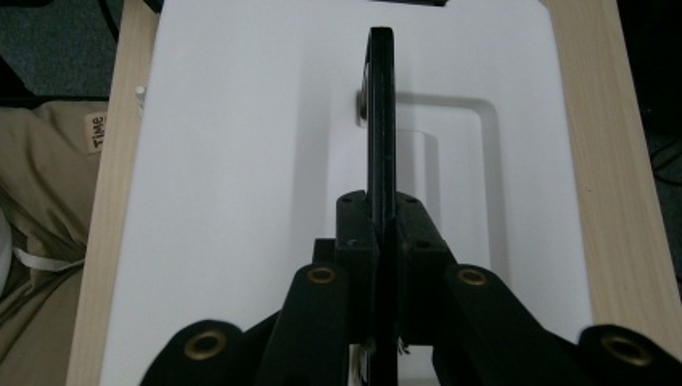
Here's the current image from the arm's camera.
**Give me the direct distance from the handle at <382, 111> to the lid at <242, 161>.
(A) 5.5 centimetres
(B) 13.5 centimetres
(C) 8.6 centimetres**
(A) 5.5 centimetres

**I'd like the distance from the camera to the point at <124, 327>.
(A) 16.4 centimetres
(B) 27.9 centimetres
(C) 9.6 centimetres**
(C) 9.6 centimetres

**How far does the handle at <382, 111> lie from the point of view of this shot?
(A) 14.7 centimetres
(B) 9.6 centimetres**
(B) 9.6 centimetres

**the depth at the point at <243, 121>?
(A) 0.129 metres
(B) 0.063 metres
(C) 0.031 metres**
(A) 0.129 metres

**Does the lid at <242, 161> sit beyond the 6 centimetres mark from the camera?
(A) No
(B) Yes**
(B) Yes

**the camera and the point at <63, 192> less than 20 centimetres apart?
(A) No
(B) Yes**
(A) No

